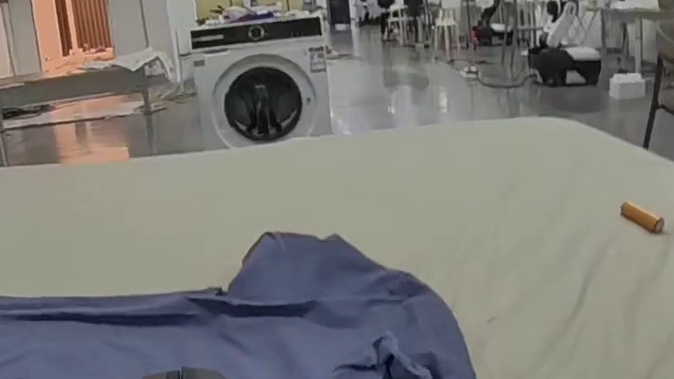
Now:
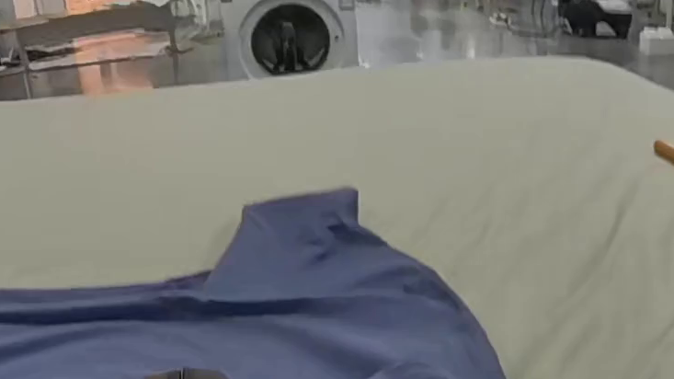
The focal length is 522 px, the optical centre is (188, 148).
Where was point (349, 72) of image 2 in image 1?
[329, 138]
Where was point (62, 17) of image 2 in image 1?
[39, 80]
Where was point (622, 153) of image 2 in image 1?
[591, 216]
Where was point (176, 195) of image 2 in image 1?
[151, 273]
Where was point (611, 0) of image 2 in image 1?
[581, 48]
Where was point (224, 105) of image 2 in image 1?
[198, 176]
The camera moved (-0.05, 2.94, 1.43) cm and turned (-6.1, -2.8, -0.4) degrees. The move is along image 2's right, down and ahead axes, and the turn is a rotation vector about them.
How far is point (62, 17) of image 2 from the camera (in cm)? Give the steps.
In image 1: (39, 80)
Lens distortion: small
With the camera's turn undone = (39, 80) rotated by (6.1, 2.8, 0.4) degrees = (64, 23)
Parallax in y = 23 - 17 = 6 px, too small to triangulate
Depth by eye: about 223.2 cm
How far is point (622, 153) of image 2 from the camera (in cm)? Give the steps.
In image 1: (591, 216)
Lens distortion: too large to triangulate
Depth by eye: about 54.2 cm
